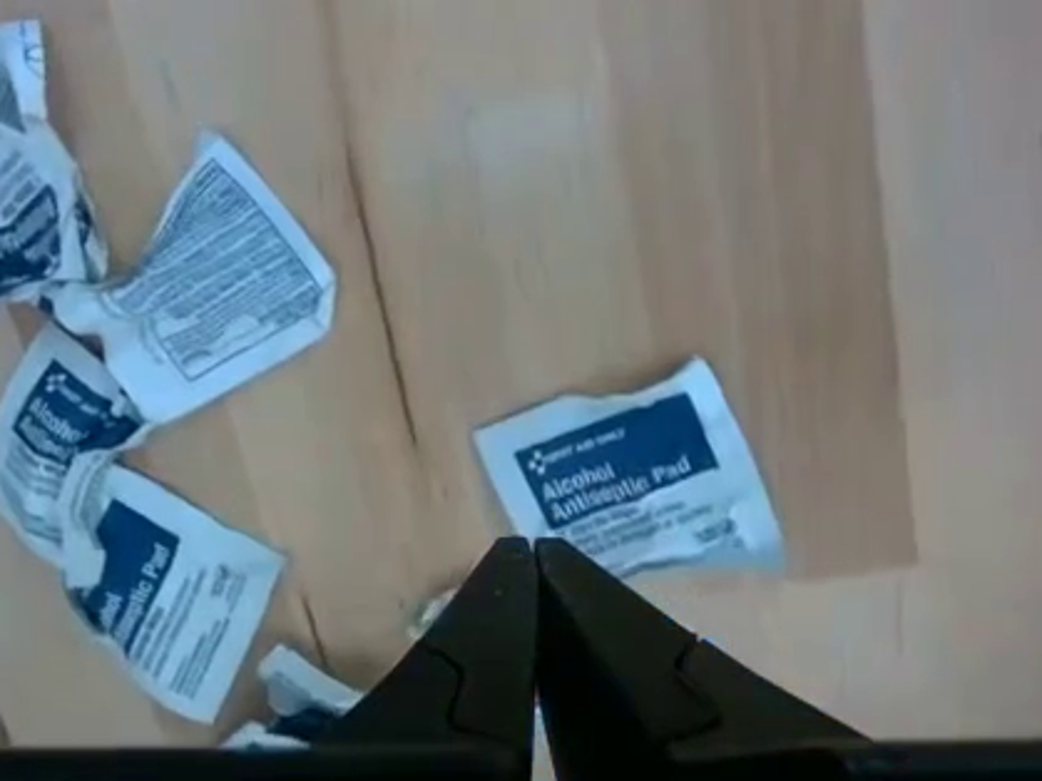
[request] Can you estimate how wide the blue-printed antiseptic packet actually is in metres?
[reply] About 0.050 m across.
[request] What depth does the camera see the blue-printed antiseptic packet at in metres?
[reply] 0.163 m, roughly.
